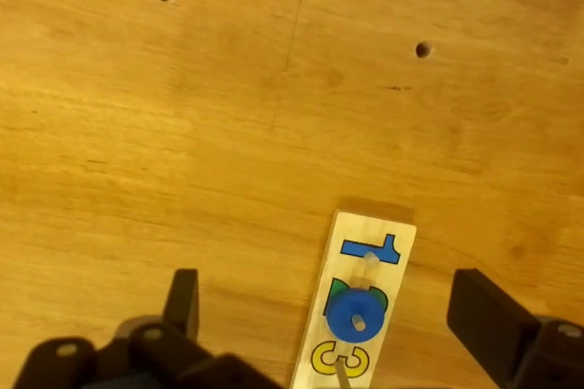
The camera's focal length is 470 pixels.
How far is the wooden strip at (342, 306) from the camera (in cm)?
33.7
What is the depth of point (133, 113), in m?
0.301
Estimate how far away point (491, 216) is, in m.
0.315
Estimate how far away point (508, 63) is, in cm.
29.0
